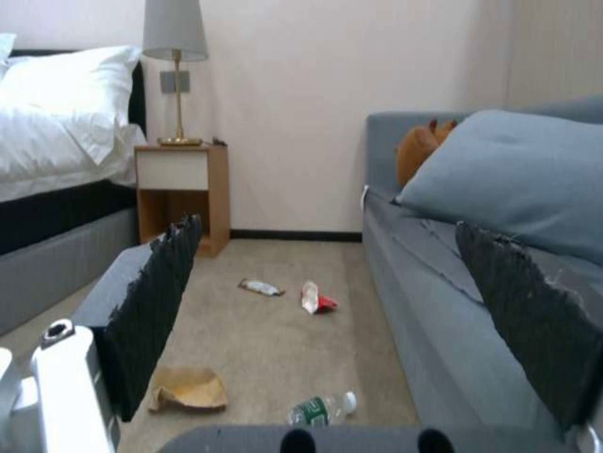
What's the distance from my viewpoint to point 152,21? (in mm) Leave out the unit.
1477

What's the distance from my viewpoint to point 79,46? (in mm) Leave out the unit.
1812

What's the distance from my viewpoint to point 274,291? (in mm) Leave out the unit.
1261

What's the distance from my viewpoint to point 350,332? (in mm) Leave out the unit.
1032

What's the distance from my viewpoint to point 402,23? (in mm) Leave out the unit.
1693

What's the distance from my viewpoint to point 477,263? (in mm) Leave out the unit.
104

